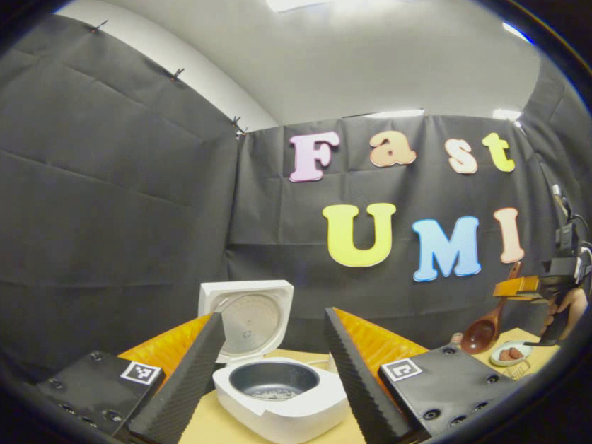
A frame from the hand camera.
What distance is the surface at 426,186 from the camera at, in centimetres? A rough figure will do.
98 centimetres.
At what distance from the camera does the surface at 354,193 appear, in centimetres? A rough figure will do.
110 centimetres.
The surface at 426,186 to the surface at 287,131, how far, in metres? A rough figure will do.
0.93 metres.
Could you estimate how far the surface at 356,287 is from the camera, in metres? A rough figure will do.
0.95 metres.
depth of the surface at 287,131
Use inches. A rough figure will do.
54 inches.
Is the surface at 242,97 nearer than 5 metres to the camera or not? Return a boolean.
True
